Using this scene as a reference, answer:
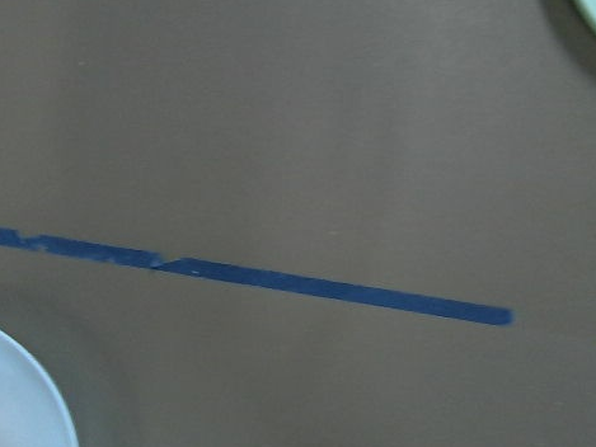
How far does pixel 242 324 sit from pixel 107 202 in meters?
0.106

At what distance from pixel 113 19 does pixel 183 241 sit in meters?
0.137

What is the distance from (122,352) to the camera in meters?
0.346

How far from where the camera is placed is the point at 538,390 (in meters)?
0.342

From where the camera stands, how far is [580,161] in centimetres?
34.0

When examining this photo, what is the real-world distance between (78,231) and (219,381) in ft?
0.395

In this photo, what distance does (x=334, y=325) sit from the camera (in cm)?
34.4

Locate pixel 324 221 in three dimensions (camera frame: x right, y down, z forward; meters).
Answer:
(0.016, -0.001, 0.343)

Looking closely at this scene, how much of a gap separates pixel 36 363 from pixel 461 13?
1.043ft

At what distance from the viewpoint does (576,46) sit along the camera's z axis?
338 millimetres

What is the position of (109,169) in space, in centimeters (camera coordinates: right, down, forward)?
(-11.0, -3.2, 34.5)

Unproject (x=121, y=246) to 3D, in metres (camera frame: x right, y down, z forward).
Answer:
(-0.103, 0.014, 0.345)

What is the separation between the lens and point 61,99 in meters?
0.345

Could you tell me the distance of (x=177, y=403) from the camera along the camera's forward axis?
13.63 inches

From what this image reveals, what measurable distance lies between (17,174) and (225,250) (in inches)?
5.14

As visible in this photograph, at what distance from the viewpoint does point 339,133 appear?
0.342m

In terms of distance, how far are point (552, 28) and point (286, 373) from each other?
0.254 metres

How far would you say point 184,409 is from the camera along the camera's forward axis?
34.6 cm
